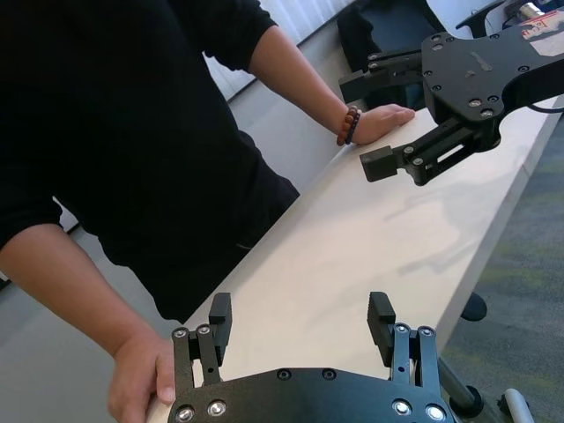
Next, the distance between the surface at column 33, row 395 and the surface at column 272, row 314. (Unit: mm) 1041 mm
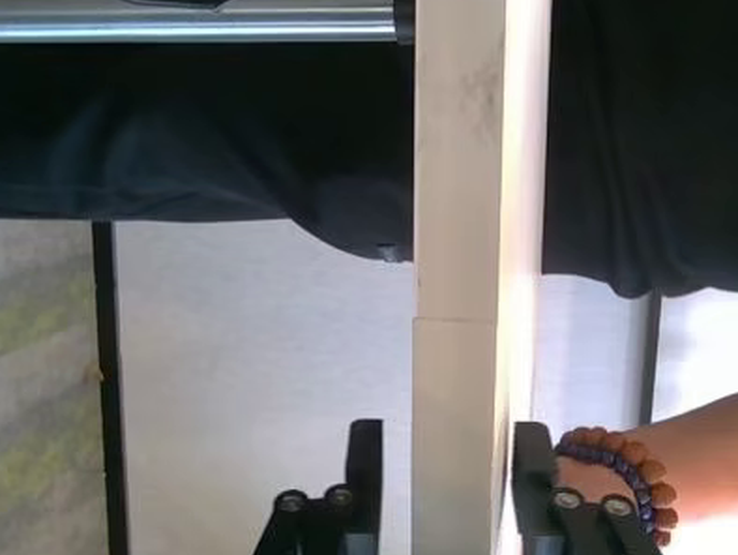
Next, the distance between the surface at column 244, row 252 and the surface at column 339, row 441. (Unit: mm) 373 mm
